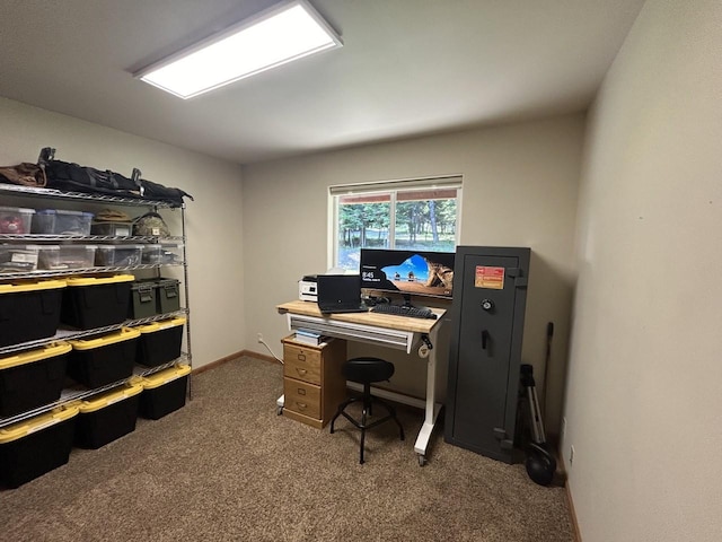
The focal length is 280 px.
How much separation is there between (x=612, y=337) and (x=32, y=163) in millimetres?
3688

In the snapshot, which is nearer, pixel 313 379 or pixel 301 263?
pixel 313 379

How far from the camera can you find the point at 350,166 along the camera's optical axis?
9.57 ft

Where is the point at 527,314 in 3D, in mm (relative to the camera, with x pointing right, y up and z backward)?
(1336, -349, -2256)

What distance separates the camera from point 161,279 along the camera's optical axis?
258 cm

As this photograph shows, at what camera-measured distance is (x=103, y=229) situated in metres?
2.21

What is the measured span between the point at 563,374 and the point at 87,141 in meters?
4.24

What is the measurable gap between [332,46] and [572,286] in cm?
220

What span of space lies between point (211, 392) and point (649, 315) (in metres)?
3.35

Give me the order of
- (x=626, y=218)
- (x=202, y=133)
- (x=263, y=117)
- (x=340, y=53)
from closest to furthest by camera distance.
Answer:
(x=626, y=218) → (x=340, y=53) → (x=263, y=117) → (x=202, y=133)

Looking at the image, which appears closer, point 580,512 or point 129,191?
point 580,512

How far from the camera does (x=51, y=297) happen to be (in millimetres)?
1834

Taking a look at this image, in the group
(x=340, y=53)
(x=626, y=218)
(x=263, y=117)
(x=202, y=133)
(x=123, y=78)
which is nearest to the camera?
(x=626, y=218)

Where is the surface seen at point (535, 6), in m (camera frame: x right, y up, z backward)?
(0.68, 1.04, -1.10)

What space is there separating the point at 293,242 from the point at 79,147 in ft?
6.37

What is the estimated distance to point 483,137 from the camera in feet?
7.59

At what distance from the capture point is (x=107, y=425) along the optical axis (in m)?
2.11

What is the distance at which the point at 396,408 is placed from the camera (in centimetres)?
267

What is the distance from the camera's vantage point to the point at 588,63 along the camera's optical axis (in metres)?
1.45

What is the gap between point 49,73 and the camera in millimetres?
1611

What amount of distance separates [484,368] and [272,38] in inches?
91.4

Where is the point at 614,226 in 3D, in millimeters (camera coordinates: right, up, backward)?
(1142, 201, -1267)

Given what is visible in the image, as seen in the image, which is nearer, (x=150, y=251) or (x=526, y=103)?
(x=526, y=103)
